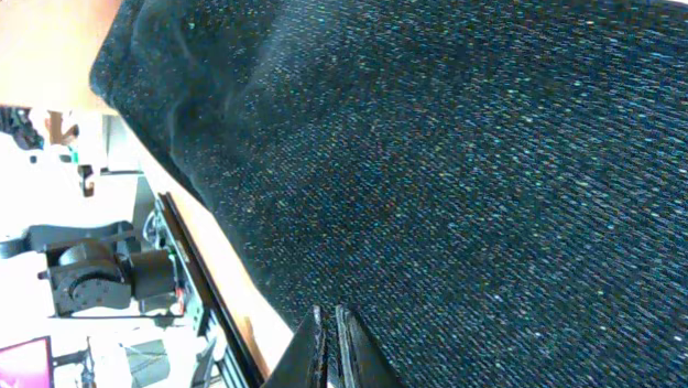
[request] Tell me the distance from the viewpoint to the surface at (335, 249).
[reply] 19.8 cm.
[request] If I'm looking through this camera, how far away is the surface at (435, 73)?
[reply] 17.3 cm.
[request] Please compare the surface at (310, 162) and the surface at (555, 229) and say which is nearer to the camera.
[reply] The surface at (555, 229).
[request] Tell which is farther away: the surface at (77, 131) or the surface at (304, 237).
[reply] The surface at (77, 131).
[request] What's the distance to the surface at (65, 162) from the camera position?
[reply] 199.7 cm.
